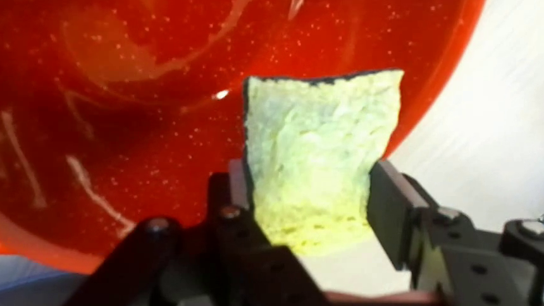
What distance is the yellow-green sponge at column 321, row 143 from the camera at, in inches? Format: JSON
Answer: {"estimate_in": 6.3}
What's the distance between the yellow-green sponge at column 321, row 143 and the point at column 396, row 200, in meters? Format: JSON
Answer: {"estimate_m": 0.030}
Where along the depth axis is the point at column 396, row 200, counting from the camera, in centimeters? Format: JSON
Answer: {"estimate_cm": 14.7}
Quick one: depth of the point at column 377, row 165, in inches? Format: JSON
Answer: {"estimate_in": 6.5}
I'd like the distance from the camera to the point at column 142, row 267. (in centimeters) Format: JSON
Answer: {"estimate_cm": 10.2}
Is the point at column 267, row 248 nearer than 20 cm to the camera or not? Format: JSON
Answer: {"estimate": true}
